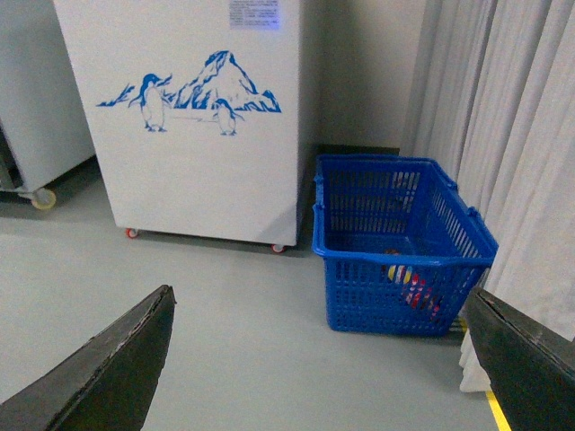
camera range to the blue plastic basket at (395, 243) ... 1.034 m
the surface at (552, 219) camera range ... 0.461 m
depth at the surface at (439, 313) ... 0.733 m
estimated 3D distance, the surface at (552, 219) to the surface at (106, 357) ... 0.546 m
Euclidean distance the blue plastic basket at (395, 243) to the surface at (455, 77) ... 0.458 m
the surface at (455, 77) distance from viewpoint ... 0.850 m
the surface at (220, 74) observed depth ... 0.750 m
